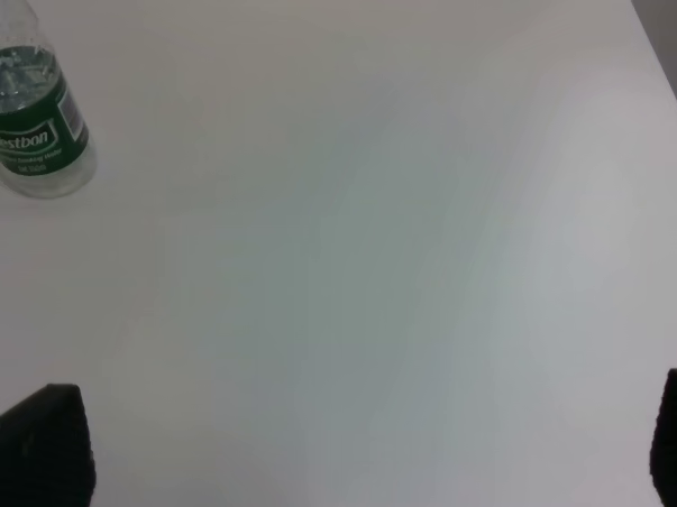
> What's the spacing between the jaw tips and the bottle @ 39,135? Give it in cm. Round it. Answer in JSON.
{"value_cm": 30}
